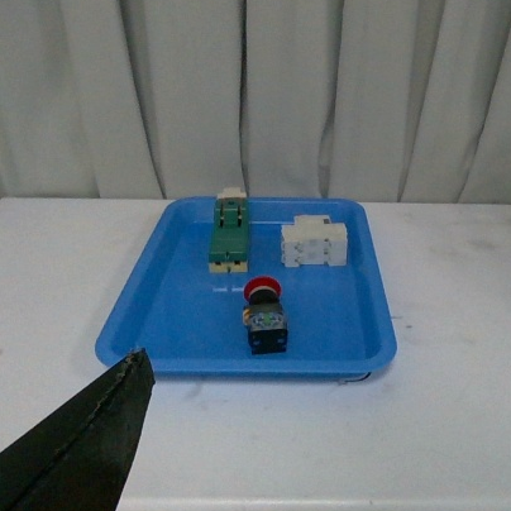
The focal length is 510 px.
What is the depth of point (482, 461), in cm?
38.0
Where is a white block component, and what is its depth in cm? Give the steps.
Position in the image: (315, 243)
Edge pixels: (281, 241), (347, 241)
Apparent size = 347 - 281 = 66 px
Actual size ≈ 7.8 cm
Distance = focal length × actual size / apparent size = 510 × 7.8 / 66 = 60.3 cm
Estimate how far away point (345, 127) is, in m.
0.663
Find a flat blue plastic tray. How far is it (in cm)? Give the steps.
Position in the image: (177, 307)
Edge pixels: (126, 284), (384, 291)
Apparent size = √((384 - 126)² + (291 - 284)²) = 258 px
Actual size ≈ 26.3 cm
Distance = focal length × actual size / apparent size = 510 × 26.3 / 258 = 52.0 cm
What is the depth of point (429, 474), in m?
0.370
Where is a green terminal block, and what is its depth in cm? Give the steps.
Position in the image: (229, 243)
Edge pixels: (213, 230), (248, 230)
Apparent size = 248 - 213 = 35 px
Actual size ≈ 4.2 cm
Distance = focal length × actual size / apparent size = 510 × 4.2 / 35 = 61.2 cm
